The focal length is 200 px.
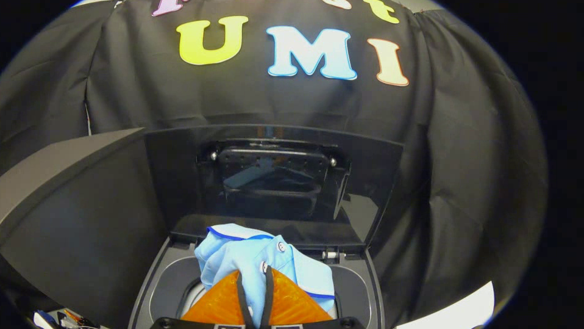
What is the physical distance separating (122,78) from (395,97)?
1.222m

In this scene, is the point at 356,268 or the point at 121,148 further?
the point at 356,268

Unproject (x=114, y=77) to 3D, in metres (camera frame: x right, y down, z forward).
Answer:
(-0.754, -0.514, 0.541)

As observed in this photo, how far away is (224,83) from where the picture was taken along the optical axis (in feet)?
2.403

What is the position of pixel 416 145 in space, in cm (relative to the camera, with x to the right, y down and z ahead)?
(62.9, -13.2, 85.9)

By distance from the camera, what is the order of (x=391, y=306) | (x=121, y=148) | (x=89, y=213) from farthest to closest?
(x=391, y=306) → (x=121, y=148) → (x=89, y=213)

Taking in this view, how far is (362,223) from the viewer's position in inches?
11.20

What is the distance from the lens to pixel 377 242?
1068 millimetres

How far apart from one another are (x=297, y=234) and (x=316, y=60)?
0.747 meters

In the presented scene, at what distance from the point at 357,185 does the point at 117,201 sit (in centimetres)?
32.8

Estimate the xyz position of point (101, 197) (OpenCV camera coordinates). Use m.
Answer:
(-0.229, 0.036, 0.157)

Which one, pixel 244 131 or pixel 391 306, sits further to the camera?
pixel 391 306

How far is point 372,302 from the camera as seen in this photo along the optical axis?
0.199 meters

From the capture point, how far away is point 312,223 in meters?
0.283

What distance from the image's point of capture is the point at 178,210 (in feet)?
0.873

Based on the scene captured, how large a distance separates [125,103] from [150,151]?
74.2 cm

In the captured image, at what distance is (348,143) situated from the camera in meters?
0.234

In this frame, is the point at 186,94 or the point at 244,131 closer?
the point at 244,131

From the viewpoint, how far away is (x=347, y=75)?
73.7 cm

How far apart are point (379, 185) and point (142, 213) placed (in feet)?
1.175

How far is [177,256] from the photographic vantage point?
0.853ft

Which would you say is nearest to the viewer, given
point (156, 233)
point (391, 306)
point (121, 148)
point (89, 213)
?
point (89, 213)

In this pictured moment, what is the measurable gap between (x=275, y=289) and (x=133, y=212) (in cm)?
25.6
